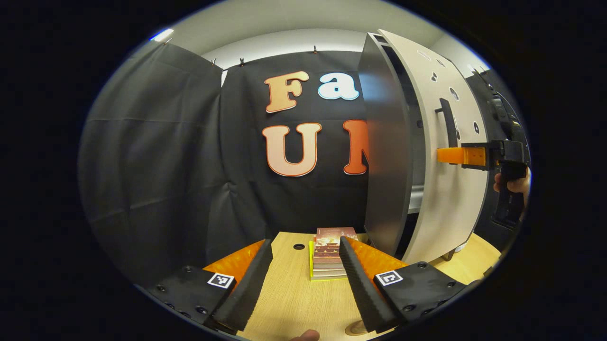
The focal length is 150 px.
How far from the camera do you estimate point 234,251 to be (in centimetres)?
77.2

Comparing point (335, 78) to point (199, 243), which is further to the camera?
point (335, 78)

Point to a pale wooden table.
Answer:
(293, 303)

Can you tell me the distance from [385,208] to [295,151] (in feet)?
1.872

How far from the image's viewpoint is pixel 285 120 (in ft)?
2.654

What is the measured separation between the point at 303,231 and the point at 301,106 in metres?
0.838

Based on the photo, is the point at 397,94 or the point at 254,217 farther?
the point at 254,217

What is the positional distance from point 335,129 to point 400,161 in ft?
1.662

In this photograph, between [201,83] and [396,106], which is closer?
[396,106]

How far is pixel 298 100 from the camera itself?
0.791m

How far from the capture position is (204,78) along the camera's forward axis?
1.953ft

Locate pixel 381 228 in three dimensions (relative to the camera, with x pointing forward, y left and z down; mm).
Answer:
(427, -243, 207)

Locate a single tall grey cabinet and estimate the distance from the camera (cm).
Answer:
[384, 156], 42.7 cm

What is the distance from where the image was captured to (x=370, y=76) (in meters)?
0.421

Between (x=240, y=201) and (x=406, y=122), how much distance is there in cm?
91.3

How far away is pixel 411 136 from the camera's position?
269mm

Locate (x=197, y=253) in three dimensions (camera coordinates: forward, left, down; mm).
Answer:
(543, 573, 484)

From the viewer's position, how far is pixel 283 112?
0.808 metres

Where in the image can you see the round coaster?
(353, 327)

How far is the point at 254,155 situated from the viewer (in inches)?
34.18
